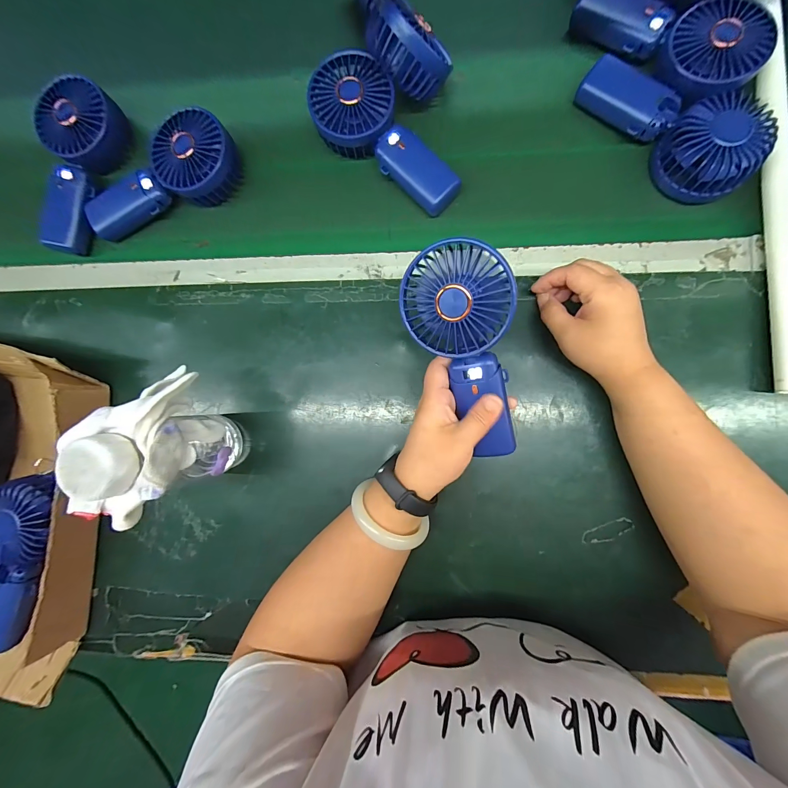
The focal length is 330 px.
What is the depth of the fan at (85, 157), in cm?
38.3
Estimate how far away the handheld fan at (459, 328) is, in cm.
27.2
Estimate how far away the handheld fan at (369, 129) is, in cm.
34.5
